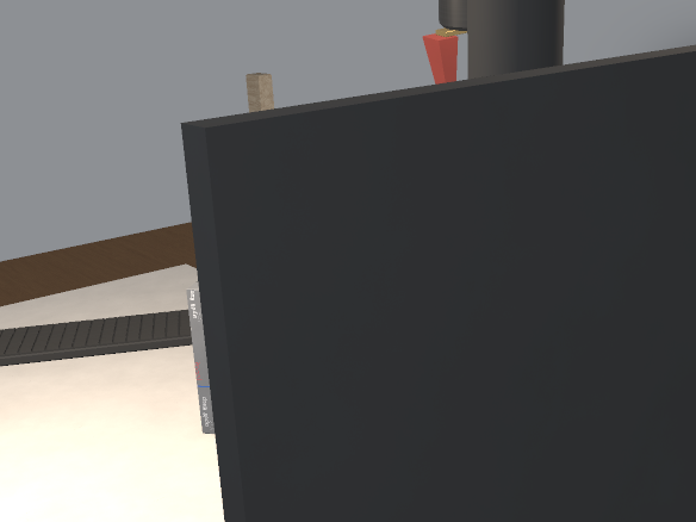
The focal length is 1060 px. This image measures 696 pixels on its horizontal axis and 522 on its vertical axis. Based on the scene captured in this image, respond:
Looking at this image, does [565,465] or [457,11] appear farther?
[457,11]

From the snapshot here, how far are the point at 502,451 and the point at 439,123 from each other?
16.4 centimetres

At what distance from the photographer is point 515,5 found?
875 mm

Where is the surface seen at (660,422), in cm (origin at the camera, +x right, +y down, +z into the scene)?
(16.9, 8.7, 57.1)

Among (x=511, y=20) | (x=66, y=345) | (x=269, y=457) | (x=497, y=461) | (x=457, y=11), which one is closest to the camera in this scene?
(x=269, y=457)

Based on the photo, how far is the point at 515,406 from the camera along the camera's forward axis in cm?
50.5

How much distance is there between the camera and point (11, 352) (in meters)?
1.519

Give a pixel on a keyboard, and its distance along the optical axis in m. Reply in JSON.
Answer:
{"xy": [84, 339], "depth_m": 1.553}

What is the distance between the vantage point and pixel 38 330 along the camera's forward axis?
1.603m

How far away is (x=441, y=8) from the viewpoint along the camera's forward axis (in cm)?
123.2

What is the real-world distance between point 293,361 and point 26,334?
4.144ft

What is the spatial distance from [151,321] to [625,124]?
119.4 centimetres

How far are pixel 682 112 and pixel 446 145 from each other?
0.500 feet

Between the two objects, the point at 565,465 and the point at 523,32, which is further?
the point at 523,32

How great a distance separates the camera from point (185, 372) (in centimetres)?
144.5

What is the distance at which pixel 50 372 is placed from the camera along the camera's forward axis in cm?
147.9

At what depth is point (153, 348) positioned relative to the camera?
5.048 feet

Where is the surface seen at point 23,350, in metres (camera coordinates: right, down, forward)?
(-0.465, 0.129, 1.521)
